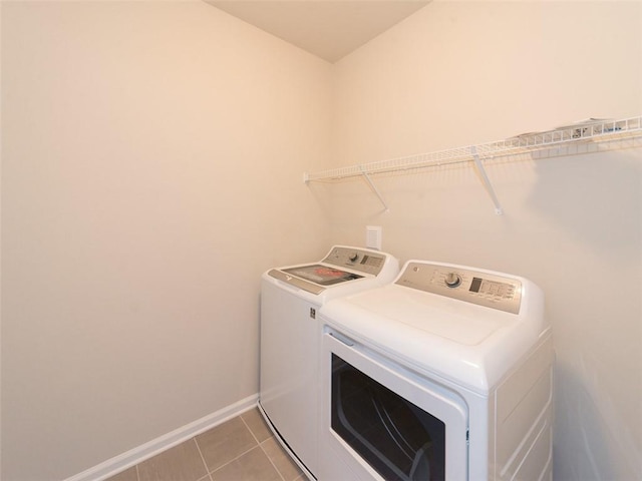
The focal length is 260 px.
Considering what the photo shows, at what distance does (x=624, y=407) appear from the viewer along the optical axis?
3.32 ft

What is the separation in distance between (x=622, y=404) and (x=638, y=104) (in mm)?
1127

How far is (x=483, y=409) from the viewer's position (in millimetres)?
649

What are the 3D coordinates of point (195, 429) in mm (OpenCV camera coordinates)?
(-766, 1151, 1596)

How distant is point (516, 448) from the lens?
31.1 inches

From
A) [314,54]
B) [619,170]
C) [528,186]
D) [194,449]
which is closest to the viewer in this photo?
[619,170]

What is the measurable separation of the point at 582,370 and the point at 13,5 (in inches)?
109

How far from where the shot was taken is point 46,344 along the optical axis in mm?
1177

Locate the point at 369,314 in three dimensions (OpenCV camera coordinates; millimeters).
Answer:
(182, 275, 979)

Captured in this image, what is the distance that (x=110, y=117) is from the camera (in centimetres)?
126

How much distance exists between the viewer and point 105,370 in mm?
1313

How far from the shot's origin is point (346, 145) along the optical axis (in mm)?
2088

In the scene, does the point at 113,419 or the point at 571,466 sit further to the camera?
the point at 113,419

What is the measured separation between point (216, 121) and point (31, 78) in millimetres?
756

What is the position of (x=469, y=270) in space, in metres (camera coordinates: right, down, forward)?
(0.68, 0.14, 1.20)

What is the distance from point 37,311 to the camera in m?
1.15

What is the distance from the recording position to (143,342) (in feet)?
4.64

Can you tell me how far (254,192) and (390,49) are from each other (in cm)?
131

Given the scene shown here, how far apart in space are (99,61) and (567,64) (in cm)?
206

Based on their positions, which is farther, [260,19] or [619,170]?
[260,19]

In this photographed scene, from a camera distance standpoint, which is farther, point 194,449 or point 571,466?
point 194,449

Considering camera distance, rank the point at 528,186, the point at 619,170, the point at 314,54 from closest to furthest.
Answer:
the point at 619,170
the point at 528,186
the point at 314,54

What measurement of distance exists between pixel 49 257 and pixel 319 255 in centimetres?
157
